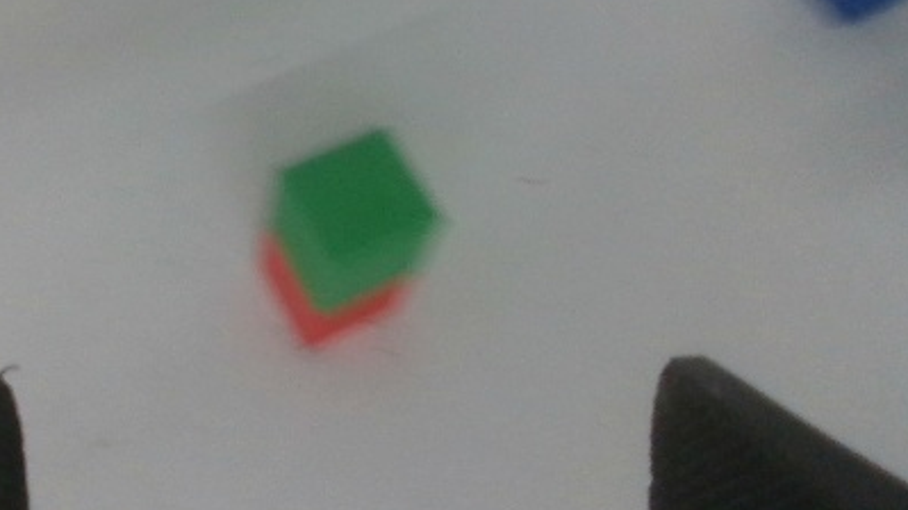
| the green cube width | 2.4 inches |
